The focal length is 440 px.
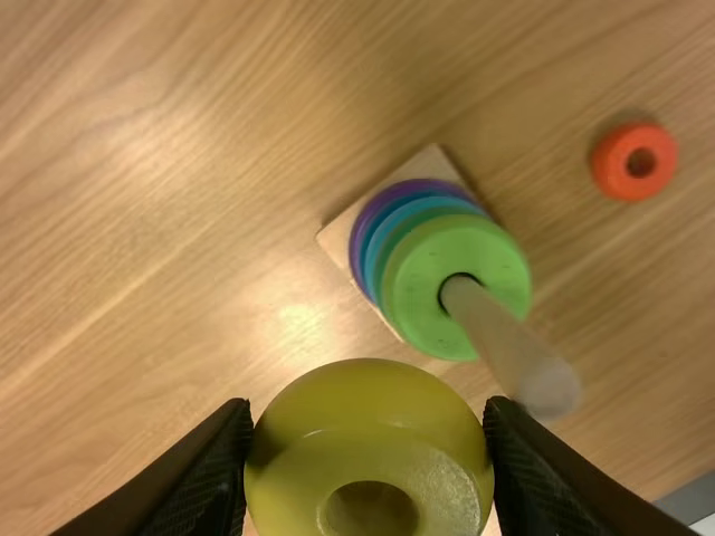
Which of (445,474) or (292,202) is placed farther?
(292,202)

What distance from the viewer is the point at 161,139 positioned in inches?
10.03

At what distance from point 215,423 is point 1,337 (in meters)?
0.303

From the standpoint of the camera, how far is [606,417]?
299 mm

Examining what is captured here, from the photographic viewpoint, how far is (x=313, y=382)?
0.267 feet

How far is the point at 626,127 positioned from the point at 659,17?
0.063 metres

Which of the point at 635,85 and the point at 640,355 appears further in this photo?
the point at 640,355

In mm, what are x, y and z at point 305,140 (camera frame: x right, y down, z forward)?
(-33, -73, 255)

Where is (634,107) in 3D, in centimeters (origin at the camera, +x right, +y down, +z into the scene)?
(15.7, -9.1, 24.9)

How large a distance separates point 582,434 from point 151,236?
31.8 cm

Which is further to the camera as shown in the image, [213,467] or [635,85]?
[635,85]

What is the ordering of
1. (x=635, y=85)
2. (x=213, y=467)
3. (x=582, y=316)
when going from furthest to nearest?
(x=582, y=316) > (x=635, y=85) > (x=213, y=467)

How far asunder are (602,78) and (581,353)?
170mm

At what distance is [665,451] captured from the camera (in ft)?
1.004

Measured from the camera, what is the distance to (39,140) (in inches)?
10.04

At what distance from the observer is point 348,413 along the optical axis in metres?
0.074

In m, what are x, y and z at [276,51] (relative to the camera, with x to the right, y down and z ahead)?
(-0.047, -0.120, 0.243)

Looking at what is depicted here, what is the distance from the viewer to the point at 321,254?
0.272 m

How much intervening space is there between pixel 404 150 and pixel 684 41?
16.5 cm

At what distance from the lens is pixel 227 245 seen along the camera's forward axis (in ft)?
0.889

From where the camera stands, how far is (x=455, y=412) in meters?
0.079

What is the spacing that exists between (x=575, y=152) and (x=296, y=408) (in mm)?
243

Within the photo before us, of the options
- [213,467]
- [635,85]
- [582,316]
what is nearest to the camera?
[213,467]
